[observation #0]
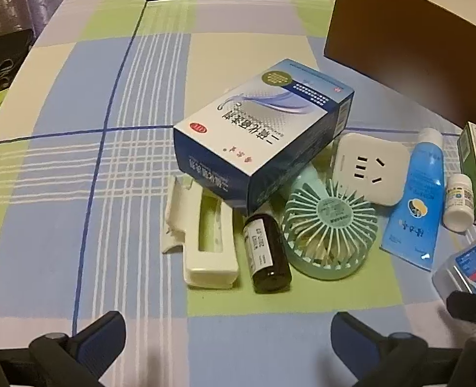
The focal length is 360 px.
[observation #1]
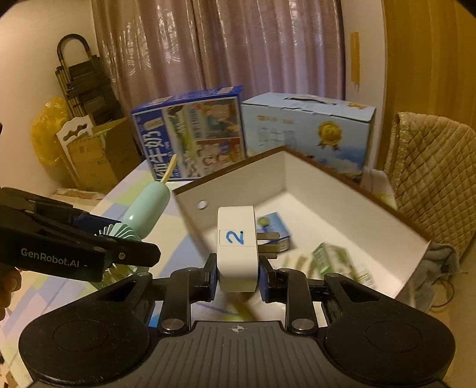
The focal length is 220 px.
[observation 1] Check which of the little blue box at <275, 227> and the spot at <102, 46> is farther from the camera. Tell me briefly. Probably the spot at <102, 46>.
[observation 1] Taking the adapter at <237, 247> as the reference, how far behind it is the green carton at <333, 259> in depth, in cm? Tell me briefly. 17.1 centimetres.
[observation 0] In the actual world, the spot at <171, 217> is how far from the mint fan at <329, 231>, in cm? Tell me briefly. ~9.5 centimetres
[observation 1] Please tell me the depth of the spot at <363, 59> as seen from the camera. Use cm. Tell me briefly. About 54.3 centimetres.
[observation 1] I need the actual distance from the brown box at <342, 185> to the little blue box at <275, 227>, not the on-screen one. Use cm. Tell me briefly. The distance is about 13.4 centimetres.
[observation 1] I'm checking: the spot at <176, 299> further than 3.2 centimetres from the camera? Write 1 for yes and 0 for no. 1
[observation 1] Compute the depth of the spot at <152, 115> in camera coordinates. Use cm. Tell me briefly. Estimated at 48.2 centimetres.
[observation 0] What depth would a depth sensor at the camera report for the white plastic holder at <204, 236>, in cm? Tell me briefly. Close to 21.5 centimetres.
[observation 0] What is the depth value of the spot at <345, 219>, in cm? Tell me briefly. It's roughly 21.9 centimetres from the lens.
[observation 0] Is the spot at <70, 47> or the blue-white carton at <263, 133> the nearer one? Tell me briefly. The blue-white carton at <263, 133>, by the look of it.
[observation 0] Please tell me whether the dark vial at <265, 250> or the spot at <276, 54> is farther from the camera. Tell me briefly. I think the spot at <276, 54>.
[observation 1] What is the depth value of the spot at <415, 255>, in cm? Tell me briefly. Approximately 24.0 centimetres.
